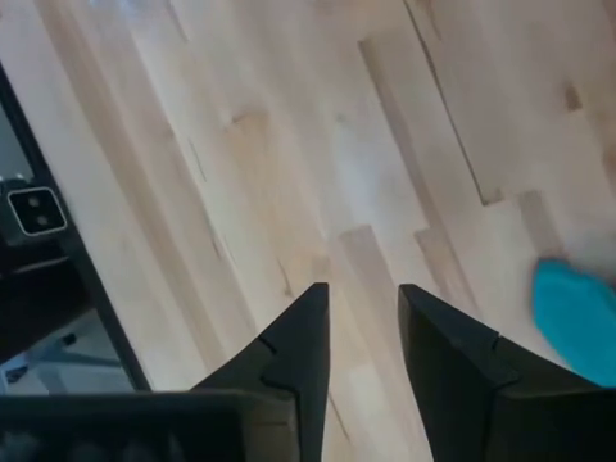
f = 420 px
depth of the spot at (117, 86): 39.0 cm
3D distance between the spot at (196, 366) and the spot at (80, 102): 27.4 cm
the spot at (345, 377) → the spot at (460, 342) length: 32.0 cm
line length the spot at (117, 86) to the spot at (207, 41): 9.8 cm
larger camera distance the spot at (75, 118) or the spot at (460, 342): the spot at (75, 118)
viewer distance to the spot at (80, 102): 40.4 cm
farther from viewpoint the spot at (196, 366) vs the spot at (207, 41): the spot at (196, 366)
